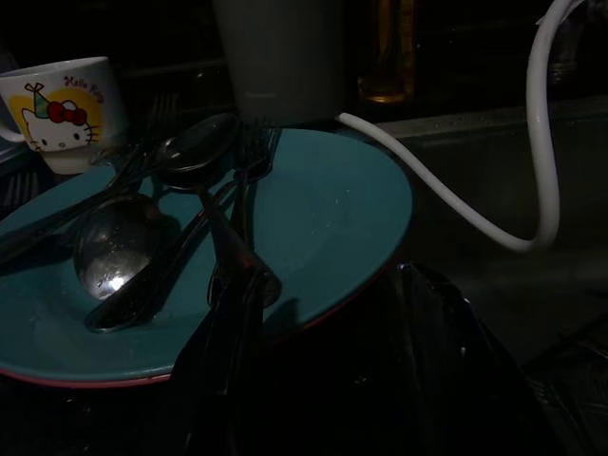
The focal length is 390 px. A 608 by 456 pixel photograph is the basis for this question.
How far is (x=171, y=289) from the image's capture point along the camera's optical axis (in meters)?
0.17

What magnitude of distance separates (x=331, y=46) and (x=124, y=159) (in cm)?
20.5

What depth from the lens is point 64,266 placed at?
0.640 feet

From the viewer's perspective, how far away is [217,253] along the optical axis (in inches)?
7.11

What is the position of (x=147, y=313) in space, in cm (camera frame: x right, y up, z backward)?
(-6.3, -3.6, -15.9)

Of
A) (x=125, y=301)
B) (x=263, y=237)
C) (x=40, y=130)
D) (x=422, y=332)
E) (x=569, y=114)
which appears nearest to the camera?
(x=422, y=332)

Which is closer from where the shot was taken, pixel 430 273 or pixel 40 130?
pixel 430 273

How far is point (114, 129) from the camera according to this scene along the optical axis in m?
0.33

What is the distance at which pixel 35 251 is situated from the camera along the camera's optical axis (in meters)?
0.20

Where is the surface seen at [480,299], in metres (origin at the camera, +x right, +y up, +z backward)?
(0.215, -0.088, -0.460)

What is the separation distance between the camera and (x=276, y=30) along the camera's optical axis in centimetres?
32.4

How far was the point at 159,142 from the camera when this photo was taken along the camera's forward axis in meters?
0.29

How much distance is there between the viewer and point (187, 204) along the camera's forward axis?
0.24 metres

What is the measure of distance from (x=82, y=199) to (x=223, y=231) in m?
0.11

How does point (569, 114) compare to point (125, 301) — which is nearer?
point (125, 301)

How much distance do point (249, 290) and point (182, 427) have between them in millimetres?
37

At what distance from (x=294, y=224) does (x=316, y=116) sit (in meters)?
0.19

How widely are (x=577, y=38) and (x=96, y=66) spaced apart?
18.28 inches

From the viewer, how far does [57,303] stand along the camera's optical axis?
167 millimetres

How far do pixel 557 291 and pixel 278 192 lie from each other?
0.40 m

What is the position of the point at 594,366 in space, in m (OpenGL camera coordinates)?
(0.296, -0.141, -0.384)

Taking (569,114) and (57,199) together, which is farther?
(569,114)

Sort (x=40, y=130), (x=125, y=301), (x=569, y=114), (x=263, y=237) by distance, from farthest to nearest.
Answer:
(x=569, y=114) > (x=40, y=130) > (x=263, y=237) > (x=125, y=301)
